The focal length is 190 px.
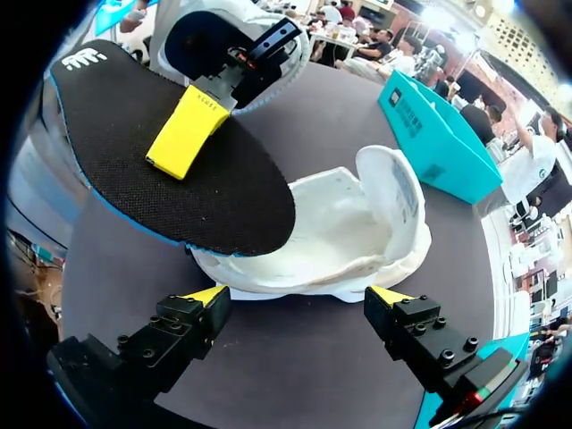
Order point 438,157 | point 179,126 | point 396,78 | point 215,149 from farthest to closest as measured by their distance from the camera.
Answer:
point 396,78, point 438,157, point 215,149, point 179,126

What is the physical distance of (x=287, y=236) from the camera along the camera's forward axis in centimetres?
11.1

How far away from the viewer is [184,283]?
0.589 feet

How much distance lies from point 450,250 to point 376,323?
1.079 feet

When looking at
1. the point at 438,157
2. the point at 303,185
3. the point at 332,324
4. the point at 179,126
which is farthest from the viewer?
the point at 438,157

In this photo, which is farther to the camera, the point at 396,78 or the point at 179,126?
the point at 396,78

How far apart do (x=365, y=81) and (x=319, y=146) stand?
1.863 feet

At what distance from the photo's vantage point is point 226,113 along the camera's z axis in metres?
0.075

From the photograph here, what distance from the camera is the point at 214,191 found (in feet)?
0.270

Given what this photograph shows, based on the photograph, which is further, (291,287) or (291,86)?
(291,86)

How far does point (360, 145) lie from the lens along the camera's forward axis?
0.350 m

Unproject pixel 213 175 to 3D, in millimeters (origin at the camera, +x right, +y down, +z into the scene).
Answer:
(-42, -22, 84)

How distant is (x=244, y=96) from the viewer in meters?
0.125

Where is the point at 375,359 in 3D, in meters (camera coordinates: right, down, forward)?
(0.100, 0.183, 0.181)

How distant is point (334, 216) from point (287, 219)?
0.060 meters

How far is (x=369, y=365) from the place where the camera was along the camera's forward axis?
175mm

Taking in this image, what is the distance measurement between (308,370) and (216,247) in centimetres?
19.0

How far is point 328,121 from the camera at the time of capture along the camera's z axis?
36.4 cm

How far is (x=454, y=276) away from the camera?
0.262 metres

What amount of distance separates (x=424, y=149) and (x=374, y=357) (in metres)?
0.378

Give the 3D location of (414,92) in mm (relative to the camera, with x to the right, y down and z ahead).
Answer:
(280, -310, 315)

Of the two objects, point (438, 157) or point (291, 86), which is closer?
point (438, 157)

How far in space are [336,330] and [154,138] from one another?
24.0cm
